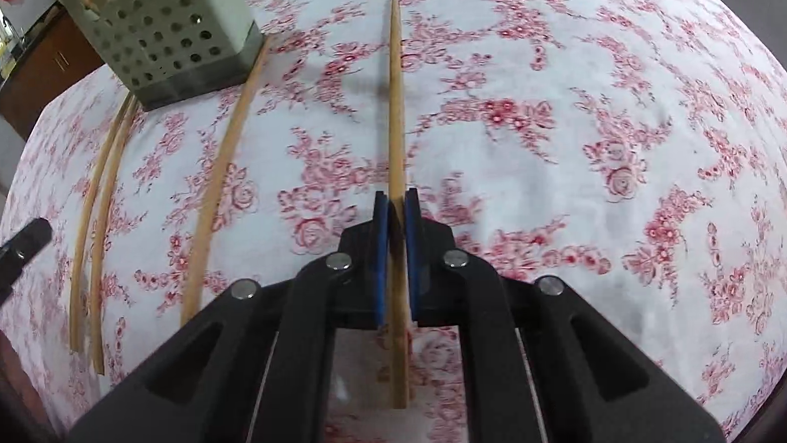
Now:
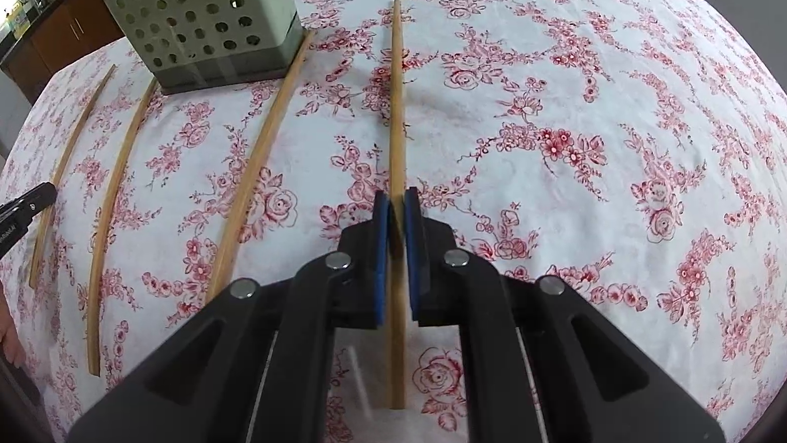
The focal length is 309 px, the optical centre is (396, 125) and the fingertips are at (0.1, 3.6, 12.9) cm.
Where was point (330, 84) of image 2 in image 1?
[286, 83]
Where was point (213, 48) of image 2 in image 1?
[181, 63]
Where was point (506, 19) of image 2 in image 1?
[453, 1]
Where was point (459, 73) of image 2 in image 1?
[404, 57]
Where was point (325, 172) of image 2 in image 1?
[282, 161]
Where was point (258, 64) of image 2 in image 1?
[222, 73]
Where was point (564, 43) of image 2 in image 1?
[512, 17]
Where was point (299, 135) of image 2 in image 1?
[260, 131]
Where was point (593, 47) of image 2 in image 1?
[543, 18]
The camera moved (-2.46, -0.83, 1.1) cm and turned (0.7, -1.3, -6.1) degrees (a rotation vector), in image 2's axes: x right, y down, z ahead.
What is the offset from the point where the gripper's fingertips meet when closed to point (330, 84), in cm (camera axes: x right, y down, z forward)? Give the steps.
In image 1: (286, 83)
Lens distortion: too large to triangulate
Estimated depth ≈ 18.7 cm
Right of the camera = (x − centre x) × depth ÷ focal length = (330 − 396) × 18.7 ÷ 309 = -4.0 cm
Down from the camera = (y − centre y) × depth ÷ focal length = (84 − 125) × 18.7 ÷ 309 = -2.5 cm
Offset = (right, down, depth) − fingertips = (-4.0, -2.5, 18.7) − (0.1, 3.6, 12.9) = (-4.1, -6.1, 5.8) cm
Would closing now pinch that exact spot? no
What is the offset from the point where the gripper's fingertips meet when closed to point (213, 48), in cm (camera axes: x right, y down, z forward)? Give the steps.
In image 1: (181, 63)
Lens distortion: too large to triangulate
Estimated depth ≈ 17.5 cm
Right of the camera ≈ -12.2 cm
Down from the camera ≈ -5.1 cm
Offset = (right, down, depth) − fingertips = (-12.2, -5.1, 17.5) − (0.1, 3.6, 12.9) = (-12.3, -8.7, 4.6) cm
Would closing now pinch that exact spot? no
